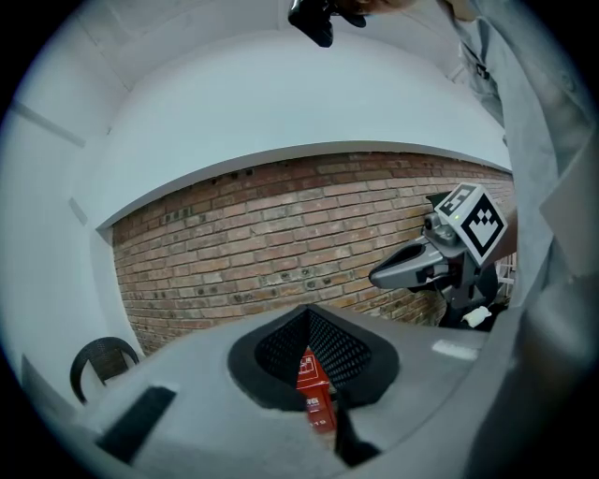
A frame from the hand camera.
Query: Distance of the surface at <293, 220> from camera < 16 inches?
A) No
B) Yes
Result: A)
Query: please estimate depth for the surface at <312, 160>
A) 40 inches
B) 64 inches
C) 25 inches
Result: C)
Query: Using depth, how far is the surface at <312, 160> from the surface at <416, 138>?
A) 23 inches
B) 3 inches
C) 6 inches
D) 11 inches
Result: A)
